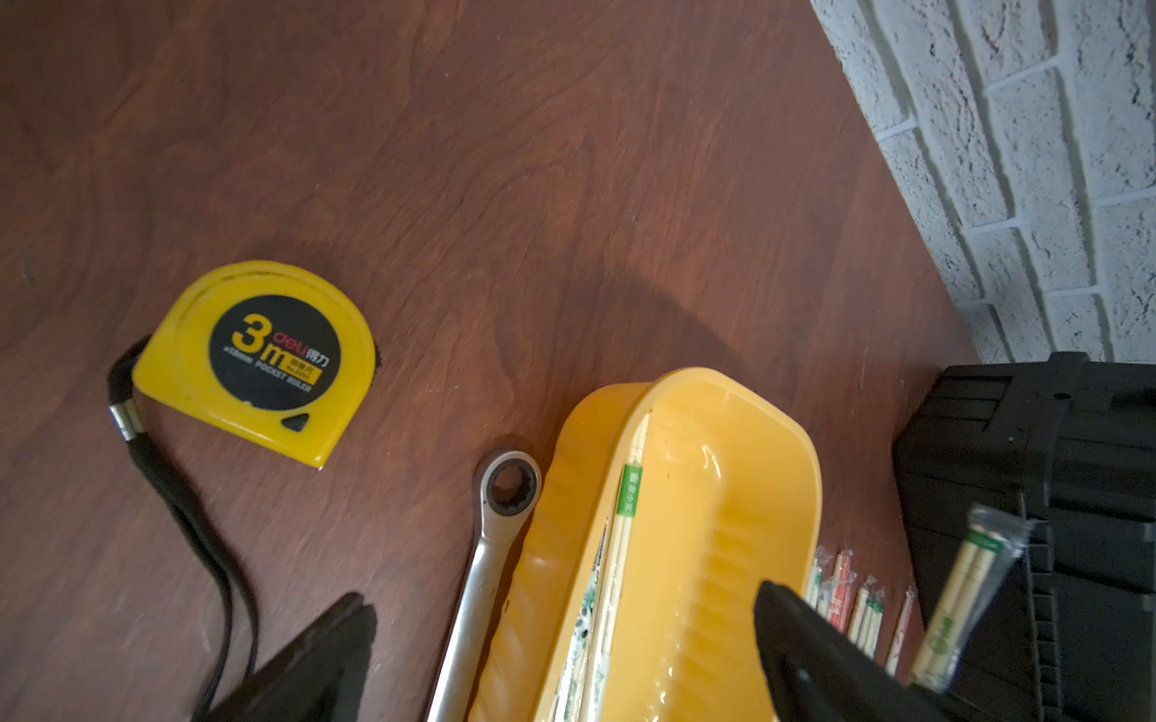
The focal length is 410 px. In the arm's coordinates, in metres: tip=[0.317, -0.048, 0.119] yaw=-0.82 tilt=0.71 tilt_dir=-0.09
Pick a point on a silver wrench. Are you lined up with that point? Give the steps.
Silver wrench: pixel (494, 550)
Going straight down, the gripper lands at: (445, 481)
Offset right in the picture ≈ 0.021 m
Offset up in the picture ≈ -0.033 m
Picture right, in the arm's axes = (cos(yaw), sin(yaw)) = (cos(-0.82), sin(-0.82)) = (0.682, -0.731)
Picture up, in the arm's axes = (-sin(yaw), cos(yaw)) = (0.731, 0.682)
Move = offset right · picture right + offset up · picture up = 0.021 · (0.682, -0.731) + (-0.033) · (0.731, 0.682) = (-0.010, -0.038) m
Goal = tip + move = (0.317, -0.048) + (-0.010, -0.038) = (0.307, -0.086) m
Distance to move = √((-0.010)² + (-0.038)²) = 0.039 m
Lined up (within 0.02 m)? 0.039 ≥ 0.02, so no
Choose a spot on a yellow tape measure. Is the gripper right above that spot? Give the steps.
Yellow tape measure: pixel (249, 363)
Going straight down, the gripper lands at: (445, 481)
Offset right in the picture ≈ -0.068 m
Offset up in the picture ≈ 0.051 m
Picture right, in the arm's axes = (cos(yaw), sin(yaw)) = (cos(-0.82), sin(-0.82)) = (0.682, -0.731)
Picture up, in the arm's axes = (-sin(yaw), cos(yaw)) = (0.731, 0.682)
Move = offset right · picture right + offset up · picture up = -0.068 · (0.682, -0.731) + 0.051 · (0.731, 0.682) = (-0.009, 0.084) m
Goal = tip + move = (0.317, -0.048) + (-0.009, 0.084) = (0.308, 0.036) m
Distance to move = √((-0.009)² + 0.084²) = 0.084 m
Lined up (within 0.02 m)? 0.084 ≥ 0.02, so no
